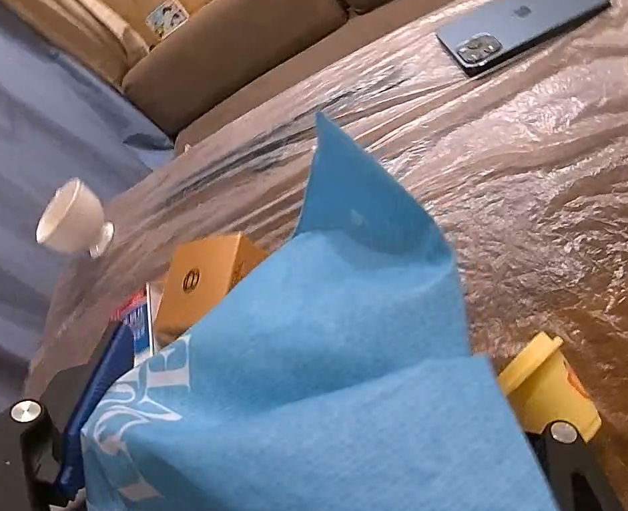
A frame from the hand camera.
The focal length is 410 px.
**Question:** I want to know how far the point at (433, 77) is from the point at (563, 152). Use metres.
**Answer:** Roughly 0.120 m.

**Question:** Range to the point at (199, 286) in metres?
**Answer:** Roughly 0.218 m.

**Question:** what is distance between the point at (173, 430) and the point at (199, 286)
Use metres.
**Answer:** Roughly 0.158 m.

